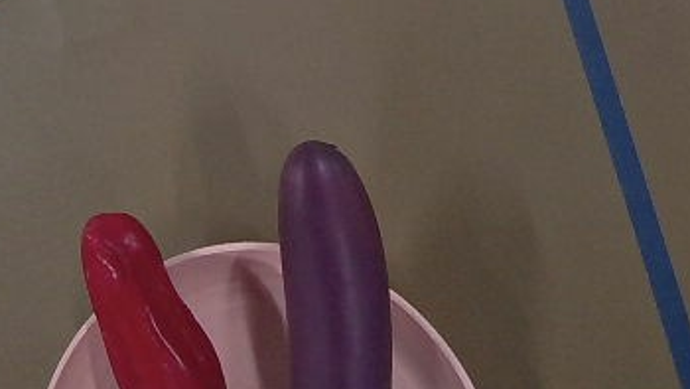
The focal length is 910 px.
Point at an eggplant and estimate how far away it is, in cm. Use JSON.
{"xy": [330, 233], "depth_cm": 33.2}
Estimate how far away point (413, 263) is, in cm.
39.5
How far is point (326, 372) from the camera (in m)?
0.335
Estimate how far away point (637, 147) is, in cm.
37.7
